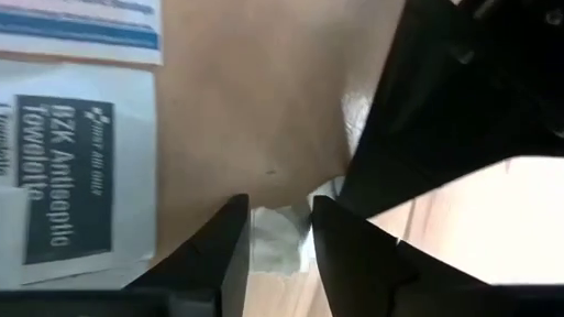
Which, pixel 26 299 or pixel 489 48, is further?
pixel 489 48

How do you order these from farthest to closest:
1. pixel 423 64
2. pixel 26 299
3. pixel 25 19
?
pixel 423 64
pixel 25 19
pixel 26 299

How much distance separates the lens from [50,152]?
0.066 metres

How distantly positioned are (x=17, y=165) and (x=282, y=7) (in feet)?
0.249

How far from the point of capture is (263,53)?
9.7cm

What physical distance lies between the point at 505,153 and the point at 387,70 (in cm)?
3.3

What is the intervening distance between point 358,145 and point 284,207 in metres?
0.028

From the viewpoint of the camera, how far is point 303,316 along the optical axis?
0.370 feet

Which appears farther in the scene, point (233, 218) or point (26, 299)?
point (233, 218)

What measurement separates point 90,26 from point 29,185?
0.110 ft

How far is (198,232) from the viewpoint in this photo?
0.256 ft

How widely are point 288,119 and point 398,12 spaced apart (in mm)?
66

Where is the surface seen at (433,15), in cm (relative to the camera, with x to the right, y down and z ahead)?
(3.4, -3.2, 8.2)

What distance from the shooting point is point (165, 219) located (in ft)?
0.271

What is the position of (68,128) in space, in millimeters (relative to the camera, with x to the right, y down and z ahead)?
(-43, -6, 68)

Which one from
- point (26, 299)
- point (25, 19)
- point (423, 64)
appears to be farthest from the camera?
point (423, 64)

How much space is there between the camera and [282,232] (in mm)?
105

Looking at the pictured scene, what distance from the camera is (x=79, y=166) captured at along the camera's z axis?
0.230 ft

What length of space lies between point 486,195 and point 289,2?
14.5 centimetres

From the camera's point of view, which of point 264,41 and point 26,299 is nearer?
point 26,299

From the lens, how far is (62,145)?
6.8 centimetres

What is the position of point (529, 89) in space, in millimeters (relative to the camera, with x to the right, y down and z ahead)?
(51, -14, 78)

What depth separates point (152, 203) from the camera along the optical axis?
0.264 feet
